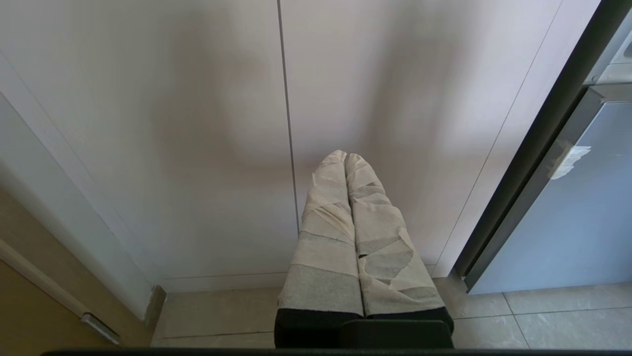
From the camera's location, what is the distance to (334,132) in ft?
2.210

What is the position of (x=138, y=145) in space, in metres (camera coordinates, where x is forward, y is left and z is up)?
(0.649, 0.354, 0.069)

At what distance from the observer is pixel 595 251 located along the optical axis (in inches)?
37.19

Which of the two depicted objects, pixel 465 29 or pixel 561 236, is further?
pixel 561 236

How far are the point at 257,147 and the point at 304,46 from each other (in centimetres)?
23.5

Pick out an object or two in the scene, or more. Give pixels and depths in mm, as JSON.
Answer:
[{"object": "cupboard doors", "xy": [198, 123], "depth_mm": 627}]

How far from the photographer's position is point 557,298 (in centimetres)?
111.6

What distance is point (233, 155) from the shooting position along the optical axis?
0.693m

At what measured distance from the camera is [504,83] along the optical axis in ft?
2.042

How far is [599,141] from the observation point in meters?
0.635

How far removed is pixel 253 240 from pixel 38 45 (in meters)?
0.620

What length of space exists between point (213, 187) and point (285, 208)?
18.7cm

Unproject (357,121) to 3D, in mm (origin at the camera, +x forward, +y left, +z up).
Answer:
(658, -87, 120)

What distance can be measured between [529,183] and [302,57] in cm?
62.0

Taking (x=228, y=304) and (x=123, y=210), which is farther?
(x=228, y=304)

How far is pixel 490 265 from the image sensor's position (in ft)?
3.147

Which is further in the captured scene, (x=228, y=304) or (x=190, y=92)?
(x=228, y=304)

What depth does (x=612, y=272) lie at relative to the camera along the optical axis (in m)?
1.050
